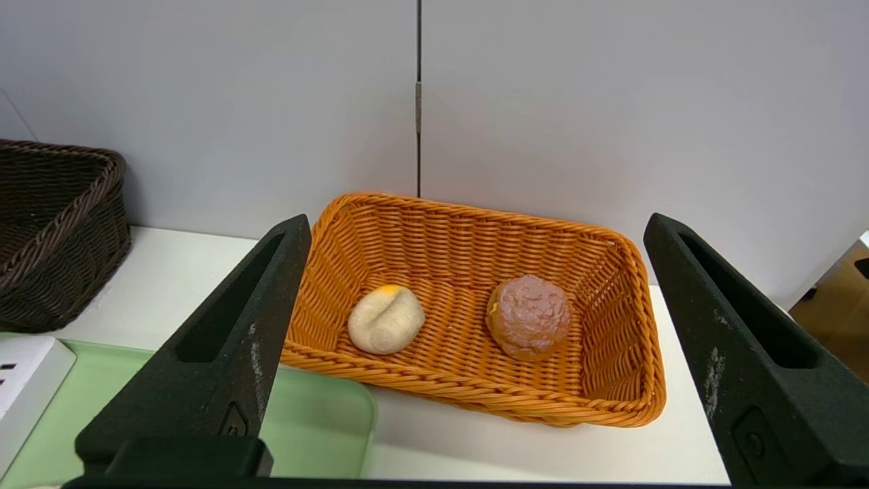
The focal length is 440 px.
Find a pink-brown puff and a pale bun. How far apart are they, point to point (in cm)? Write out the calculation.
Pink-brown puff: at (529, 315), depth ≈ 36.7 cm
Pale bun: at (385, 319), depth ≈ 37.9 cm
Offset in the image plane ≈ 12.1 cm
Depth offset = 37.9 − 36.7 = 1.2 cm
Straight-line distance = √(offset in the image plane² + depth offset²) = √(12.1² + 1.2²) = 12.2 cm
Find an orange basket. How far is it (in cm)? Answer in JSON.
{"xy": [474, 400], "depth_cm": 29.7}
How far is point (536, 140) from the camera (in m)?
0.387
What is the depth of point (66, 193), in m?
0.478
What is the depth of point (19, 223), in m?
0.519
